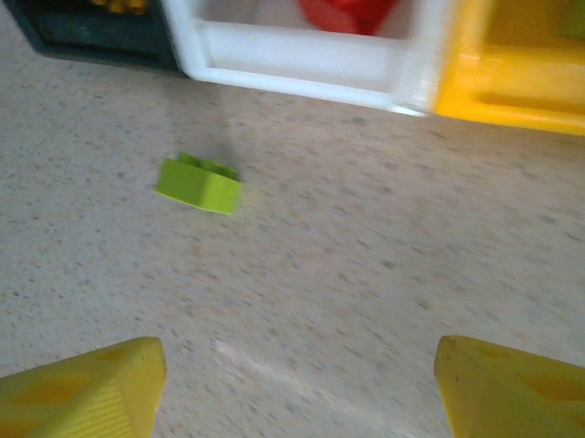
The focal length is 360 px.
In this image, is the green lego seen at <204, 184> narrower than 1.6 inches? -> Yes
